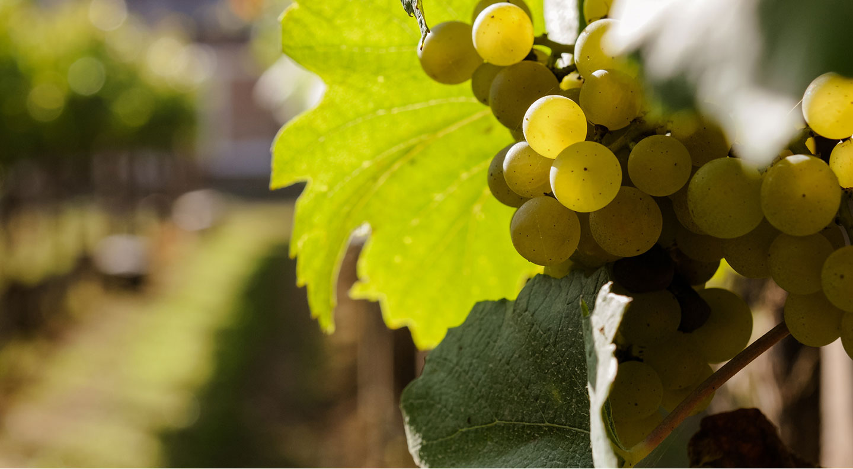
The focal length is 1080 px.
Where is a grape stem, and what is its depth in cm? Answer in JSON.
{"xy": [708, 389], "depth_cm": 21.0}
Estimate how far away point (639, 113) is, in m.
0.21
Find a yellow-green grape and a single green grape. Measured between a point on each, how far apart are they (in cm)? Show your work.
Yellow-green grape: at (800, 194), depth ≈ 18.9 cm
Single green grape: at (725, 197), depth ≈ 19.9 cm
Gap in the image plane ≈ 1.0 cm
Depth gap = 19.9 − 18.9 = 1.0 cm
Straight-line distance = √(gap in the image plane² + depth gap²) = √(1.0² + 1.0²) = 1.4 cm
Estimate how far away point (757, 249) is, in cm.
21.4
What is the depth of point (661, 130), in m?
0.22
